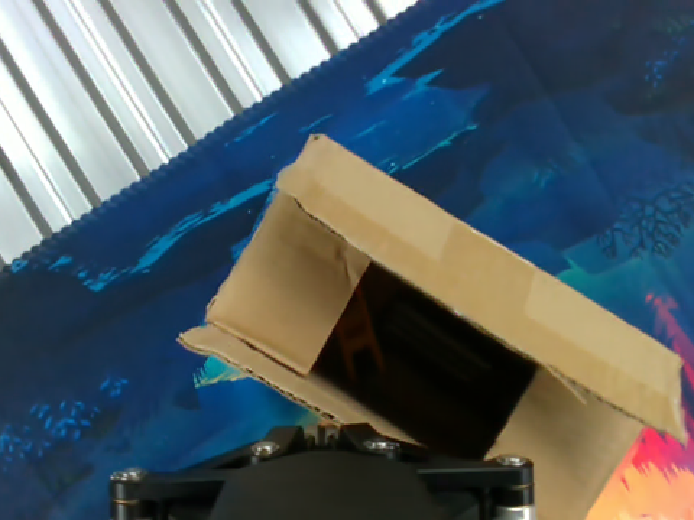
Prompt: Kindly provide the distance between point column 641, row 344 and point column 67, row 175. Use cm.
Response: About 37.7 centimetres.

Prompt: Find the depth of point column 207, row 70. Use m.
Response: Somewhere near 0.461 metres.

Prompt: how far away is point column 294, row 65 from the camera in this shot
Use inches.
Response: Point column 294, row 65 sits about 18.2 inches away.

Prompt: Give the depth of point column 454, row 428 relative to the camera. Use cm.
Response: 44.0 centimetres from the camera.

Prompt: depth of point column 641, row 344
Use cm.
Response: It's 31.1 centimetres away.

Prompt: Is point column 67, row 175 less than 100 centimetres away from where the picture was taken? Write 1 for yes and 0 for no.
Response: 1

